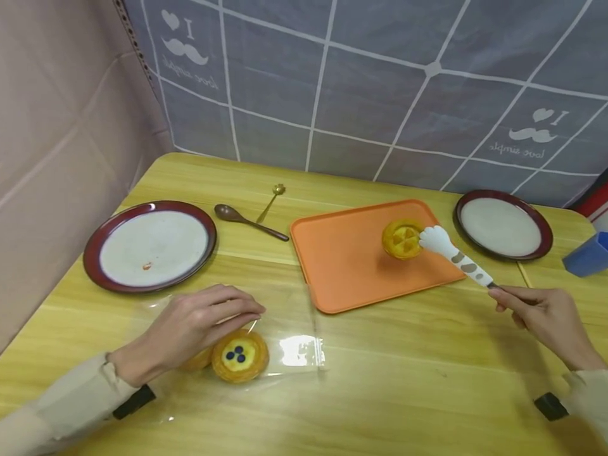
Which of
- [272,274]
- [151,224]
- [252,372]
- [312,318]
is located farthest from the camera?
[151,224]

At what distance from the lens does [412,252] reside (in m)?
0.454

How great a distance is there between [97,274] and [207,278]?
0.541 ft

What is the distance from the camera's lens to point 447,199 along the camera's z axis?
0.659 meters

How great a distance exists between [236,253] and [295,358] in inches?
8.78

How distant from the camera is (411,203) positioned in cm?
60.0

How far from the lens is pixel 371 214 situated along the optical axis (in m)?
0.576

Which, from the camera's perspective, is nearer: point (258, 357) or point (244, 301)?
point (244, 301)

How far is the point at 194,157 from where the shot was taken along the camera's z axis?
69.1 centimetres

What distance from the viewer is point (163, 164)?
2.204 feet

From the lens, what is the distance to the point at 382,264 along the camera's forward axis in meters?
0.513

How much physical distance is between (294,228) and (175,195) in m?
0.250

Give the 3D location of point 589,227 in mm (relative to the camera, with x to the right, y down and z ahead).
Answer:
(630, -1, 595)

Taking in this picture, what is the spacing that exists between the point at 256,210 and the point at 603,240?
63.4 centimetres

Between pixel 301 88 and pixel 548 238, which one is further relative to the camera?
pixel 548 238

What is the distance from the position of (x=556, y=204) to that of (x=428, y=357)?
0.536 m

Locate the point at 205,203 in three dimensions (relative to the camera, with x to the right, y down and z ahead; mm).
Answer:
(-190, -53, 599)

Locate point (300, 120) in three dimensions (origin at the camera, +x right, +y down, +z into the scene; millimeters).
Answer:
(-6, -216, 537)

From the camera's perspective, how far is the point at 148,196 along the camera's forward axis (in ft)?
2.025

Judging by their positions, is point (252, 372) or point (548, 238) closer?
point (252, 372)

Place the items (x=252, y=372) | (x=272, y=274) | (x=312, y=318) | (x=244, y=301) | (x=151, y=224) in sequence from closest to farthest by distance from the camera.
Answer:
(x=244, y=301), (x=252, y=372), (x=312, y=318), (x=272, y=274), (x=151, y=224)

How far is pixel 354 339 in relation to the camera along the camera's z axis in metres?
0.450

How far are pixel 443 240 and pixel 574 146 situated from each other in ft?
1.172
